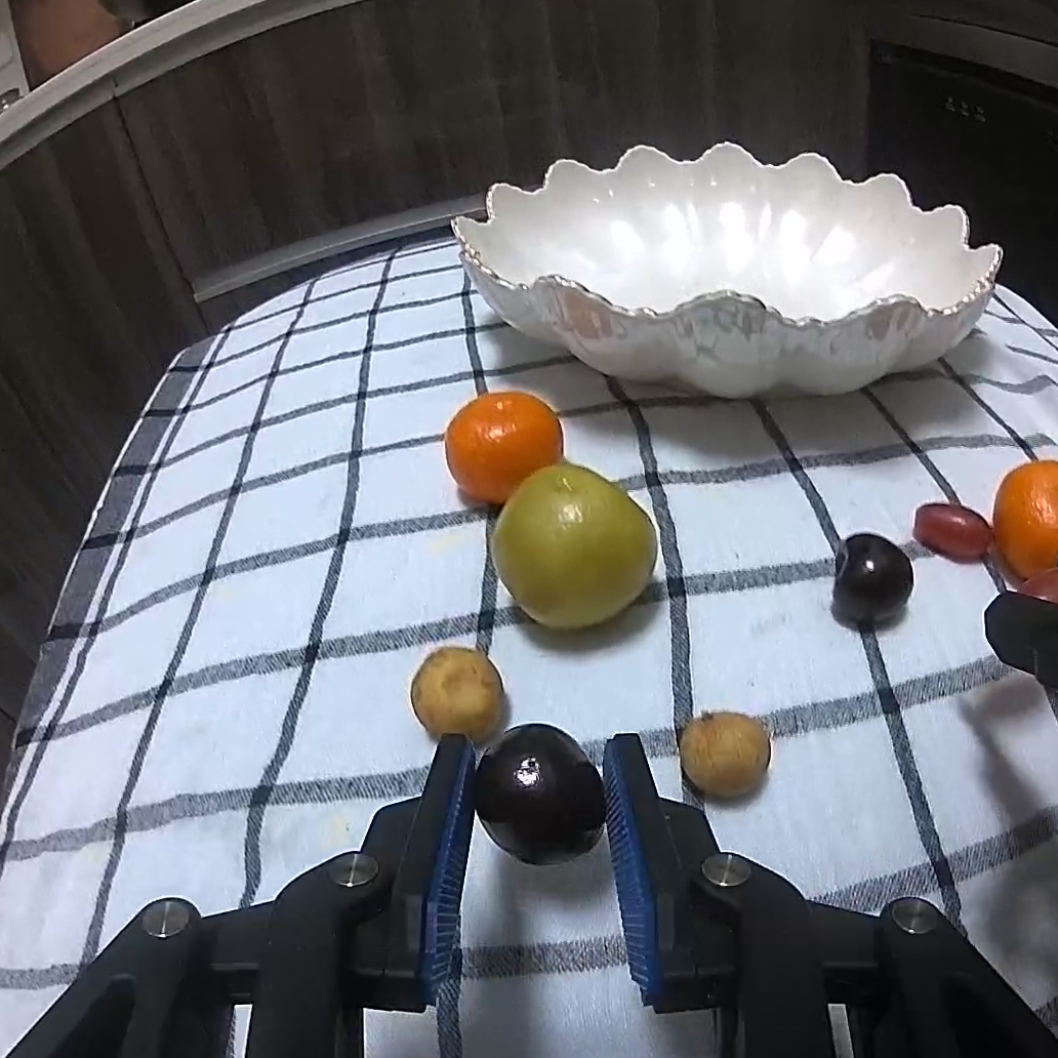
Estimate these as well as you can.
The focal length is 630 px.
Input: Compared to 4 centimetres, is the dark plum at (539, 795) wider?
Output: No.
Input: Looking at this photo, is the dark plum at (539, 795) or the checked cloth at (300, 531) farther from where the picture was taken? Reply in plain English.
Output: For the dark plum at (539, 795) versus the checked cloth at (300, 531), the deeper object is the checked cloth.
